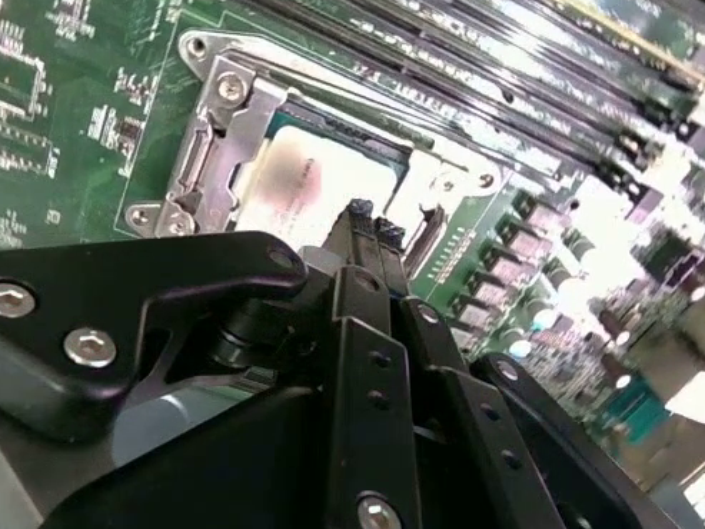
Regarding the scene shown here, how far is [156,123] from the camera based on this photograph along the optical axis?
16.3 centimetres

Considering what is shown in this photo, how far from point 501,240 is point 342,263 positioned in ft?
0.251

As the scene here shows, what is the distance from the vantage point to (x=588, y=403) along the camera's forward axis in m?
0.236

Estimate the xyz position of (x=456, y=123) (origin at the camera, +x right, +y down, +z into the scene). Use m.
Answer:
(0.030, -0.041, 0.169)

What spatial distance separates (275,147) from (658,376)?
0.156 m

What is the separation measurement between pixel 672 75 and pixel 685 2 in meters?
0.021

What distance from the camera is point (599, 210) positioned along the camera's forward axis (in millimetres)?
190

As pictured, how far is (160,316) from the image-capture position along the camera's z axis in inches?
3.41

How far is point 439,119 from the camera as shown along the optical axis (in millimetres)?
168

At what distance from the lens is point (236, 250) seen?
10.5 centimetres

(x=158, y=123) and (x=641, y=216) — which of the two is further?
(x=641, y=216)

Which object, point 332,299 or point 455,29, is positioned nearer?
point 332,299

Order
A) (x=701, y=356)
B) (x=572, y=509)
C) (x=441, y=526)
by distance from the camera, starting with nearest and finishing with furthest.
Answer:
(x=441, y=526), (x=572, y=509), (x=701, y=356)

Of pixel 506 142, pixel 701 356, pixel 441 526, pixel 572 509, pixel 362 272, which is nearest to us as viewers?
pixel 441 526

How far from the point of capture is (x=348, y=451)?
0.069 metres

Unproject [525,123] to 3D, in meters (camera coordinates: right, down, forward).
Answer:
(0.050, -0.041, 0.170)

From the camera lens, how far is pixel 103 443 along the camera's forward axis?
7.1cm

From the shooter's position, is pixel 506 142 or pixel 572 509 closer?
pixel 572 509

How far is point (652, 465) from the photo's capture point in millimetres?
223

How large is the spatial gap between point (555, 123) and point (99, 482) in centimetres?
15.6

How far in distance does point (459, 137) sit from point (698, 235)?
0.093 meters

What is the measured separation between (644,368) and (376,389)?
6.63 inches

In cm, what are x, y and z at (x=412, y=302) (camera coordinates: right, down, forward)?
(1.3, 0.8, 12.7)
